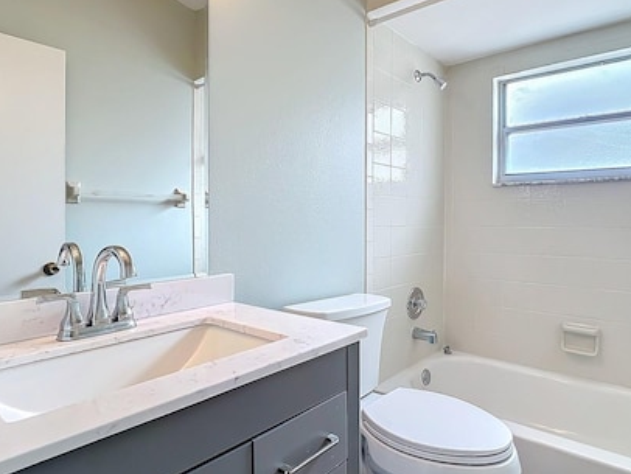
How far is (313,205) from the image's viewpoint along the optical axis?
1.64 m

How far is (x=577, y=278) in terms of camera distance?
77.1 inches

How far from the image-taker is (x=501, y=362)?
219 cm

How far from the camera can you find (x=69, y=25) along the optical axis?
1071 mm

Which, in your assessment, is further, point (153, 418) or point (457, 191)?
point (457, 191)

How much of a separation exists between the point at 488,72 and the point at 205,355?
6.97ft

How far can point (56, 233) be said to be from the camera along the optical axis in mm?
1046

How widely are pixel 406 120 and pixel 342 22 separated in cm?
61

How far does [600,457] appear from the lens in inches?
52.2

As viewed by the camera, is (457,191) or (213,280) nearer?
(213,280)

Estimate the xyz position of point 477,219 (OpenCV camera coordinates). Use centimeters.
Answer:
(96, -10, 231)

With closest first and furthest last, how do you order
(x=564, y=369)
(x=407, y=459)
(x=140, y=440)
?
1. (x=140, y=440)
2. (x=407, y=459)
3. (x=564, y=369)

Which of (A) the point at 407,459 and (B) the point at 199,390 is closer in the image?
(B) the point at 199,390

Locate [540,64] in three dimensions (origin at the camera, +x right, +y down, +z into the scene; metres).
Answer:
(1.21, -0.93, 2.05)

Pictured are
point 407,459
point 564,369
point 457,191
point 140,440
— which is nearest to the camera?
point 140,440

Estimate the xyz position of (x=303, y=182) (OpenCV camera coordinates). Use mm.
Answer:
(-32, -210, 1592)

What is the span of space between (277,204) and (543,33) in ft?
5.38

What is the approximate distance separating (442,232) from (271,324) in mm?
1638

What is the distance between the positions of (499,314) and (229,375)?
1929 mm

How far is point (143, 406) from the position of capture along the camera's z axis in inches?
24.8

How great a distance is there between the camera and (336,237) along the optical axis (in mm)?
1741

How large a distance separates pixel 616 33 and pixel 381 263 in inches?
63.1

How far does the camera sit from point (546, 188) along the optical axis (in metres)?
2.05
